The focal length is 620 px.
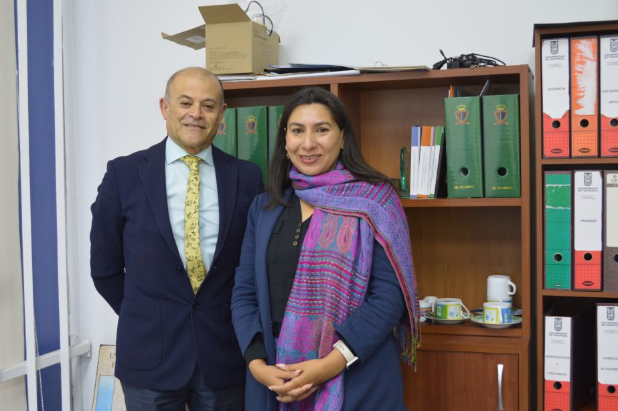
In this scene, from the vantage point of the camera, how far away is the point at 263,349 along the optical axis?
1.62 m

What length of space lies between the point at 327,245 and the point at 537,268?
77 centimetres

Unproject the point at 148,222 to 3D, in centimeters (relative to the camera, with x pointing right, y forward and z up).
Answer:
(-45, 172, -5)

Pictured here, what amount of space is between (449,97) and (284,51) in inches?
32.1

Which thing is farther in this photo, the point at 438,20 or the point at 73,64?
the point at 73,64

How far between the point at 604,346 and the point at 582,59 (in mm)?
895

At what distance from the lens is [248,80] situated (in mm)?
2252

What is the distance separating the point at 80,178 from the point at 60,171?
12.1 inches

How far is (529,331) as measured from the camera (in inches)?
79.4

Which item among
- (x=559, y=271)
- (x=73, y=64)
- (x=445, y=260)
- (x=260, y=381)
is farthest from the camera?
(x=73, y=64)

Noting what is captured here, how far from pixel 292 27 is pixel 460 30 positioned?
0.68 meters

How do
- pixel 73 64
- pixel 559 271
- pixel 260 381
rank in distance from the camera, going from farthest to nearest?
pixel 73 64 > pixel 559 271 > pixel 260 381

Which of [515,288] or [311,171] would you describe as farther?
[515,288]

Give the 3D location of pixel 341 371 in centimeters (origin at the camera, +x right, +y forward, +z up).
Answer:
(8, 156, -42)

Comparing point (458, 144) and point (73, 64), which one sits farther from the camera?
point (73, 64)

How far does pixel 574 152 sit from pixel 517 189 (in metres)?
0.20

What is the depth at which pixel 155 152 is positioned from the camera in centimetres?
180

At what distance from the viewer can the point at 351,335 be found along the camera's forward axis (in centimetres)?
154

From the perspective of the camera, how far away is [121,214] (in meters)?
1.76

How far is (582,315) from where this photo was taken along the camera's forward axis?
6.81 ft

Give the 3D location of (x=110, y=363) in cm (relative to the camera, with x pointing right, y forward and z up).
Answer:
(-89, 279, -71)

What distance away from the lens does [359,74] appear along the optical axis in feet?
7.05

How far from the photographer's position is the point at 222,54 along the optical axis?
7.43 feet
